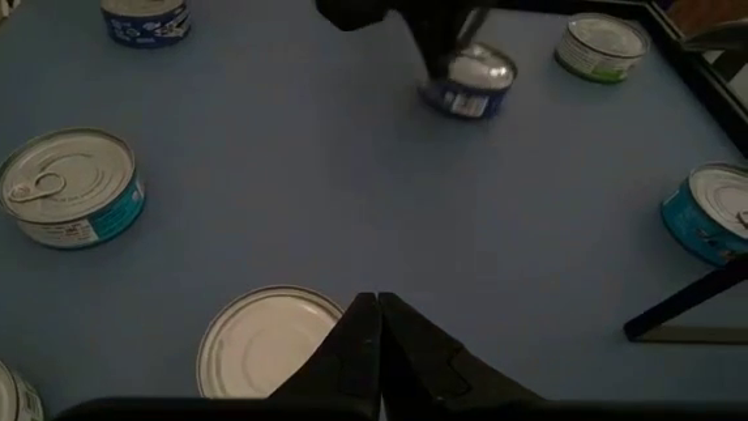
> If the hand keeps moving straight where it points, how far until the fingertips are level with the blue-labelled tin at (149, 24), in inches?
Around 14.0 inches.
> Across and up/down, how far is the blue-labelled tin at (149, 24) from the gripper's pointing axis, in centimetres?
Left 18.8 centimetres and up 10.5 centimetres.
